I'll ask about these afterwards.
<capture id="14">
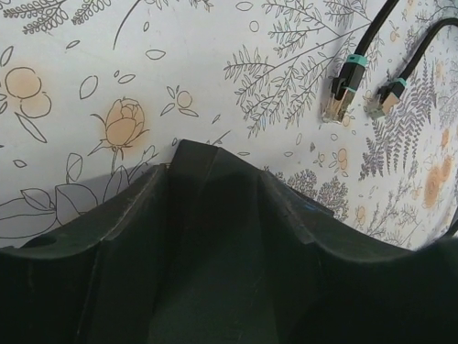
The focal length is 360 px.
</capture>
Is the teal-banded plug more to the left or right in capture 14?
Right.

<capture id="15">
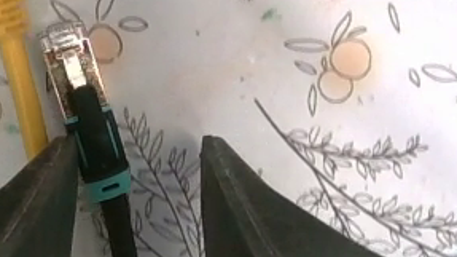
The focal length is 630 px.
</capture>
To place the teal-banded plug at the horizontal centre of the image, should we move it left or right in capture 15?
Right.

